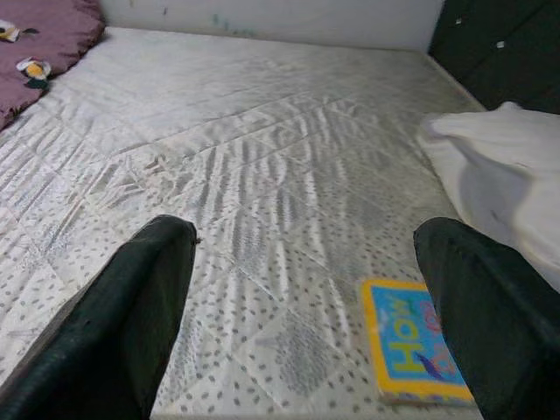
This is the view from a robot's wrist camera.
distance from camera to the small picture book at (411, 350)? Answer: 18 in
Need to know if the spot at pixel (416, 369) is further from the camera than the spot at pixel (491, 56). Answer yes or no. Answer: No
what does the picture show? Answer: a gripper's two dark fingers over a pale, patterned quilted surface, with a colorful book, some white fabric and a purple cloth item around it.
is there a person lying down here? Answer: no, nobody's there
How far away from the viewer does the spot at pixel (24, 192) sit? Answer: 25 in
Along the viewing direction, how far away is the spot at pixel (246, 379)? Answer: 17 in
